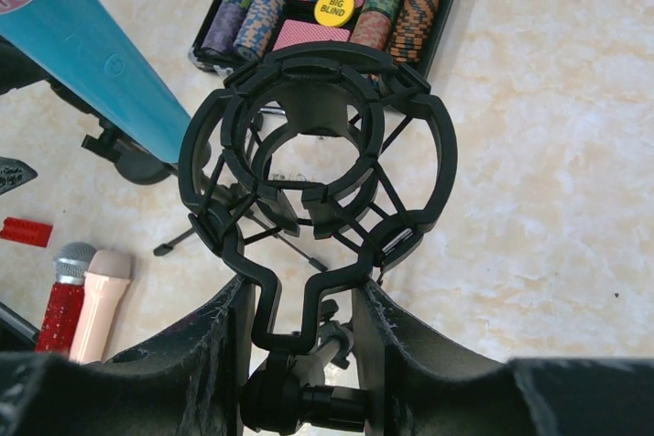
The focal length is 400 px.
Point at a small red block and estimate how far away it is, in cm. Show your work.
Pixel: (23, 231)
Edges: (3, 227), (50, 237)
Size in pixels = sqrt((50 - 3)**2 + (237 - 227)**2) = 48 px
Real size ~ 6.3 cm
Distance = focal length * real size / size in pixels = 400 * 6.3 / 48 = 52.5 cm
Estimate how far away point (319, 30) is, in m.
0.48
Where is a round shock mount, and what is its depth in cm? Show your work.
Pixel: (320, 77)
Edges: (220, 90), (393, 266)
Size in pixels = sqrt((393 - 220)**2 + (266 - 90)**2) = 247 px
Real size ~ 8.1 cm
Distance = focal length * real size / size in pixels = 400 * 8.1 / 247 = 13.1 cm
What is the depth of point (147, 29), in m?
0.59
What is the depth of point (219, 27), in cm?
49.3
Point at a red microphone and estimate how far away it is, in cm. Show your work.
Pixel: (74, 256)
Edges: (50, 294), (82, 302)
Size in pixels = sqrt((82 - 50)**2 + (302 - 294)**2) = 33 px
Real size ~ 3.8 cm
Distance = focal length * real size / size in pixels = 400 * 3.8 / 33 = 46.1 cm
